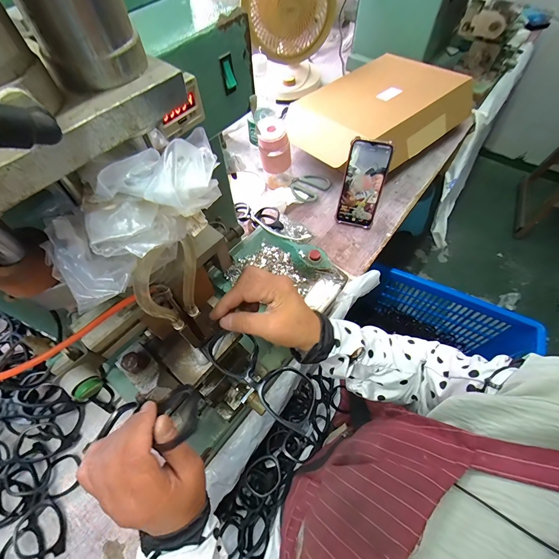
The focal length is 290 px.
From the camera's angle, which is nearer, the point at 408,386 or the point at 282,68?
the point at 408,386

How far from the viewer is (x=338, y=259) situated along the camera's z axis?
59.7 centimetres

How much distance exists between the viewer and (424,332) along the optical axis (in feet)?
3.730

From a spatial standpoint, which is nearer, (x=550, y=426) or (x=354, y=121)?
(x=550, y=426)

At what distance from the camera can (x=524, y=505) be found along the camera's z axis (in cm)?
17.9

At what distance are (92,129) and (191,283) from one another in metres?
0.126

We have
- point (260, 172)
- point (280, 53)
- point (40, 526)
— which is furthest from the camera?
point (280, 53)

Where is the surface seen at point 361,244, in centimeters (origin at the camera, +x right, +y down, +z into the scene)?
(17.0, -7.3, 61.1)

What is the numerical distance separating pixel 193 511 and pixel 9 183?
0.876ft

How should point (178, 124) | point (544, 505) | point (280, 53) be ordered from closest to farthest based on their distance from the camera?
point (544, 505)
point (178, 124)
point (280, 53)

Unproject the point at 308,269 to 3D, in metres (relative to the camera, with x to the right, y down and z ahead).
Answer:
(0.050, -0.017, 0.503)

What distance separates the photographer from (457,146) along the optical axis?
82.0 cm

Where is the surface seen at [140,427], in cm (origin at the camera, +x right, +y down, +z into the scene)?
(-10.4, 11.1, 21.9)

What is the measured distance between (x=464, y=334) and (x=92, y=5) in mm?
1255

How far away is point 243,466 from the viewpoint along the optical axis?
42.1cm

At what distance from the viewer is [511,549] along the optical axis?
0.169 meters

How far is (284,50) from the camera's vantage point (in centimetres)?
84.2

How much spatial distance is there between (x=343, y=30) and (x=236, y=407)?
1.376m

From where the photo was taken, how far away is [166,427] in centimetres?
23.0

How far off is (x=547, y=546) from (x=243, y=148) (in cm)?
83.7

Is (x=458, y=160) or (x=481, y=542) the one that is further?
(x=458, y=160)

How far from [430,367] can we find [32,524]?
53.7 cm

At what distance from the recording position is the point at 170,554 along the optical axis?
238 millimetres
